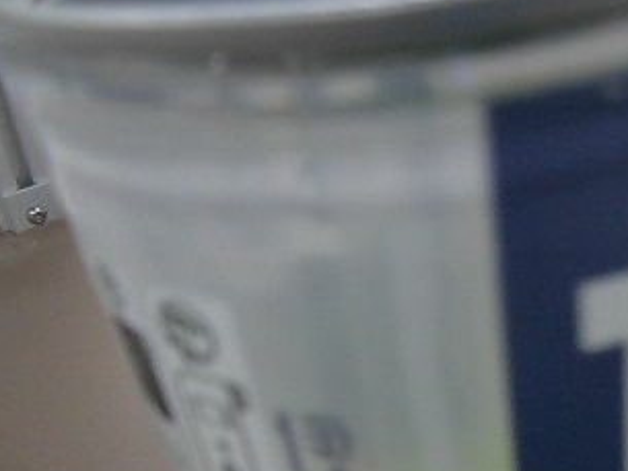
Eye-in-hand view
Question: Range to the point at 552,54?
a) 5.9 cm b) 11.5 cm c) 3.0 cm
Answer: b

Question: Tell me the distance from the viewpoint to the point at 552,196.
a) 2.3 cm b) 23.2 cm c) 5.0 cm d) 10.8 cm
Answer: d

Question: Estimate the distance between the camera and the point at 136,60.
a) 18.0 cm b) 11.5 cm
Answer: b

Question: If I'm looking through this camera, how far away is the point at 365,377?
a) 17.6 cm b) 10.7 cm
Answer: b

Question: Looking at this photo, what's the depth of the point at 336,268?
a) 10.6 cm b) 4.8 cm
Answer: a

